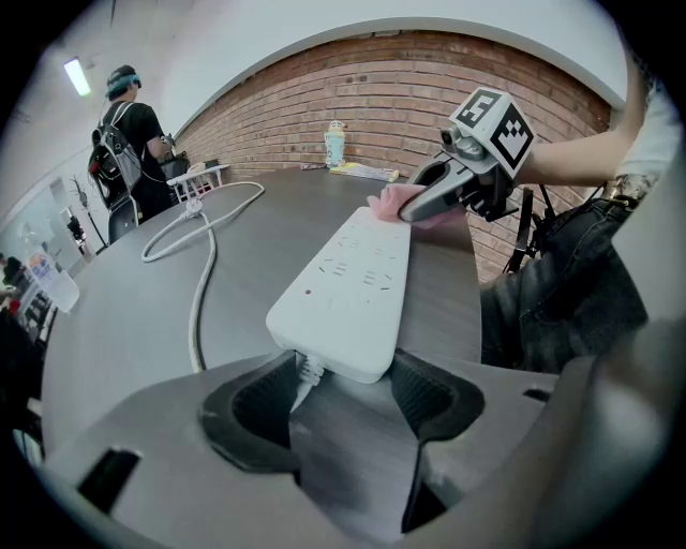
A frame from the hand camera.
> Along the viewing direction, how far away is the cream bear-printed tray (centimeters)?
Not in view
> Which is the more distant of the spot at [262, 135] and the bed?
Bed not visible
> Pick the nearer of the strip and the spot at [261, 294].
strip
